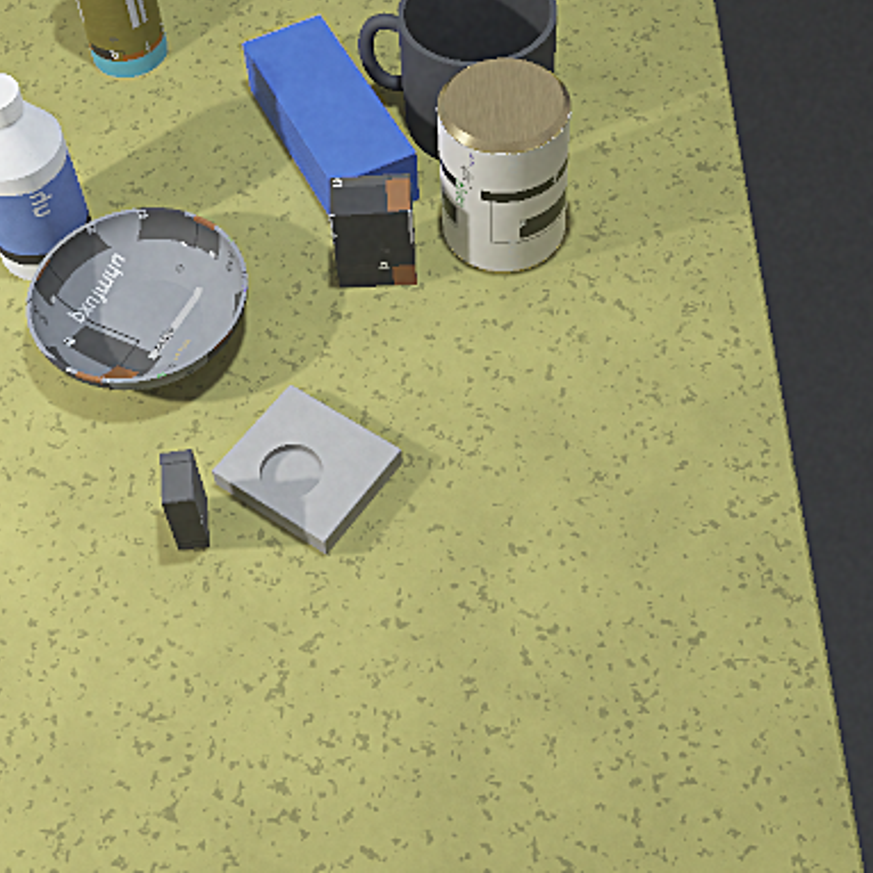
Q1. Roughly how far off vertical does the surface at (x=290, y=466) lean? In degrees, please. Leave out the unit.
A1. 90

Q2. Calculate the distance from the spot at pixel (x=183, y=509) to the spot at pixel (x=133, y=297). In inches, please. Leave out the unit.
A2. 7.1

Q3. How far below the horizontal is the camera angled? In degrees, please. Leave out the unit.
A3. 57

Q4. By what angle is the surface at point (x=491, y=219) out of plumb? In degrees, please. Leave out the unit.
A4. 0

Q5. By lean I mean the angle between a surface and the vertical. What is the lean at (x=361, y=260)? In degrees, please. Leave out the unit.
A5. 0

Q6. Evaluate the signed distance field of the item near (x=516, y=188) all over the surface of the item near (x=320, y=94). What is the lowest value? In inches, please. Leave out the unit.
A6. 0.8

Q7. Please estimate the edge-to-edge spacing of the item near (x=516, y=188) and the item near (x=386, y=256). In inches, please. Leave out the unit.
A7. 0.7

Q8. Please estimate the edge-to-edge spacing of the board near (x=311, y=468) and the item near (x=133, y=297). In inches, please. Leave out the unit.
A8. 1.7

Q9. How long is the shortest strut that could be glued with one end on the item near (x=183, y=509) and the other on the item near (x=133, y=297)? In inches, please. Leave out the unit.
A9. 2.3

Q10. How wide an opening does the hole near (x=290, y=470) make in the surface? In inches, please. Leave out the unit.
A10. 1.3

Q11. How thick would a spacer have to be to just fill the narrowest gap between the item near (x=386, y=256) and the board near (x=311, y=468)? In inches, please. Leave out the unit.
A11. 3.2

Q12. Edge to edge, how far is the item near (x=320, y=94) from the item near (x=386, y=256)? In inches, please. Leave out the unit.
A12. 0.6

